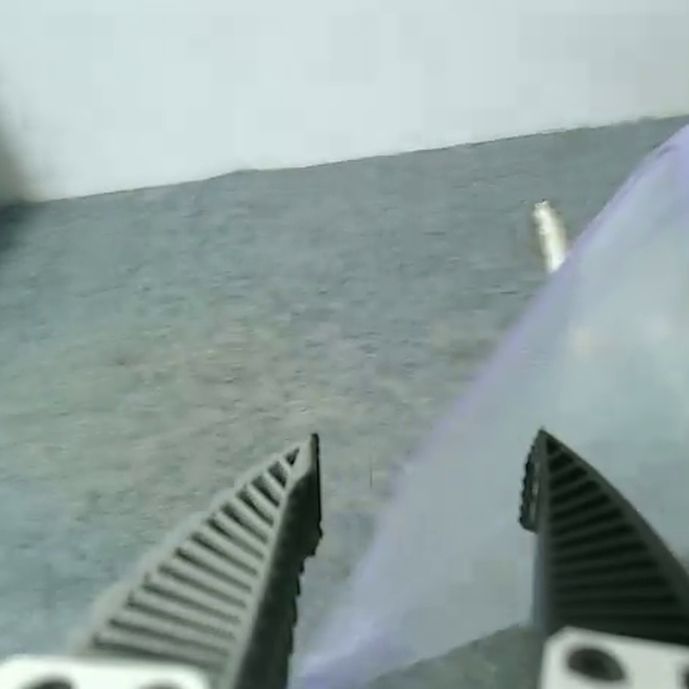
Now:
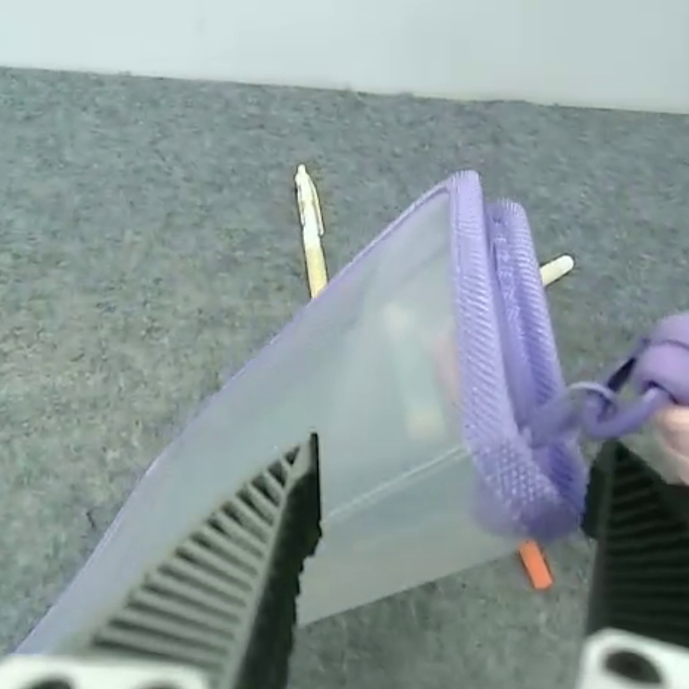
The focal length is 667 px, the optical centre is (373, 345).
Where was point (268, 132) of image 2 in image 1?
[504, 180]
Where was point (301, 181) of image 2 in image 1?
[542, 215]
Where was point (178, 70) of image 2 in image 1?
[418, 144]
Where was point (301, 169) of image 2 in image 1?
[539, 206]
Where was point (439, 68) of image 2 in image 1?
[677, 87]
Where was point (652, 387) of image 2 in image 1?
moved
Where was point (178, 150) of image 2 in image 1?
[422, 210]
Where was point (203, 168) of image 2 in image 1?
[446, 221]
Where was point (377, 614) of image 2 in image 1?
hidden
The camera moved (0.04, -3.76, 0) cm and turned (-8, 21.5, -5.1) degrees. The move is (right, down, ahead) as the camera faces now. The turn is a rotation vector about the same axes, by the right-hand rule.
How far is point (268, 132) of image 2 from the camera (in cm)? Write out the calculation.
Same point in image 1: (504, 180)
Lens distortion: small
Without the rotation = (504, 180) rotated by (8, -21.5, 5.1) degrees = (270, 79)
Shift in y = 79 - 132 = -53 px
Pixels from centre = 79 - 345 = -266 px
Depth = (focal length * move down - pixels from centre * move ahead) / shift = (667 * (-3.76) - (-266) * 0) / (-53) = (-2507.92 - 0) / (-53) = -2507.92 / (-53) = 47.3 cm
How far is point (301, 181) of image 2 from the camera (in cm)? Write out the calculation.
Same point in image 1: (542, 215)
Lens distortion: small
Without the rotation = (542, 215) rotated by (8, -21.5, 5.1) degrees = (304, 124)
Shift in y = 124 - 181 = -57 px
Pixels from centre = 124 - 345 = -221 px
Depth = (focal length * move down - pixels from centre * move ahead) / shift = (667 * (-3.76) - (-221) * 0) / (-57) = (-2507.92 - 0) / (-57) = -2507.92 / (-57) = 44.0 cm
